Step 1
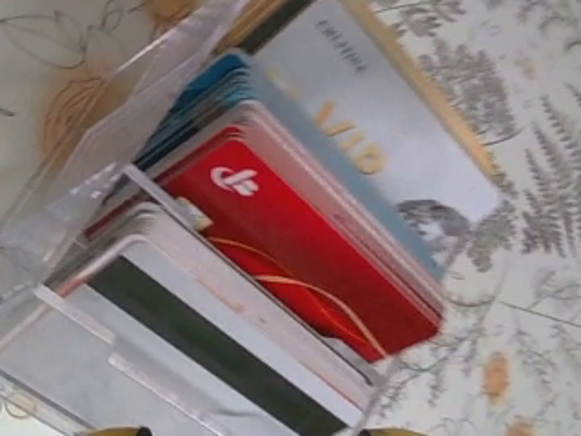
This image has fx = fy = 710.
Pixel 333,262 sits 7.1 inches from the camera.
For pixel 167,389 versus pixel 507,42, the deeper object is pixel 507,42.
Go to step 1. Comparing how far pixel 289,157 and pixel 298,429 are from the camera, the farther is pixel 298,429.
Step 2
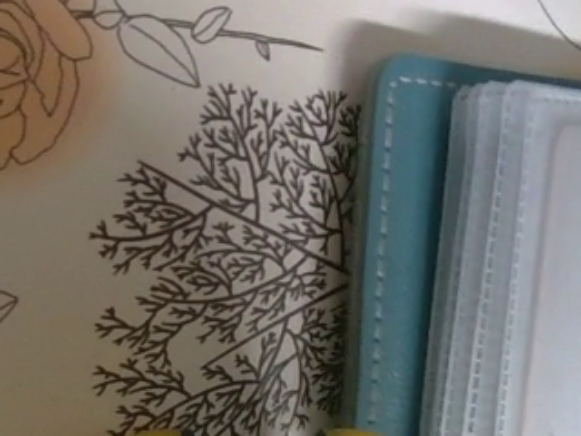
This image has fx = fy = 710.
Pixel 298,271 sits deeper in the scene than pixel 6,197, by 0.8 inches.
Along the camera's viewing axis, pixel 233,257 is 3.7 inches out.
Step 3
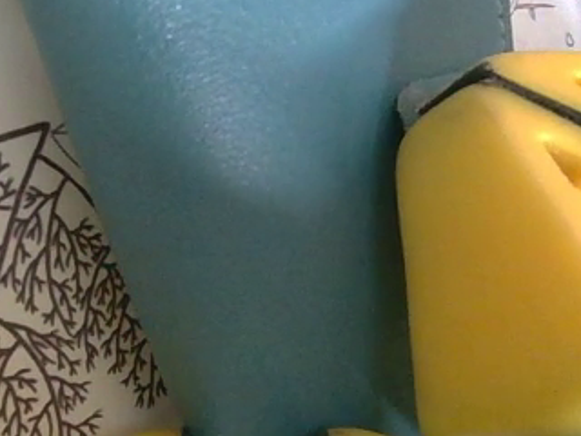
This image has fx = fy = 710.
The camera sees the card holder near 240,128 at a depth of 3.0 inches.
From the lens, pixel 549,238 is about 2.7 inches away.
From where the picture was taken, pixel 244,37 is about 2.9 inches away.
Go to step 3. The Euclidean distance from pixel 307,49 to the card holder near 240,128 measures 0.5 inches.
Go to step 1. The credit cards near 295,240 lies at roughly 6.9 inches from the camera.
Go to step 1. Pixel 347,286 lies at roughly 7.3 inches from the camera.
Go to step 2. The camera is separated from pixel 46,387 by 3.3 inches.
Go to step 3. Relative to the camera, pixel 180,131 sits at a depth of 2.9 inches.
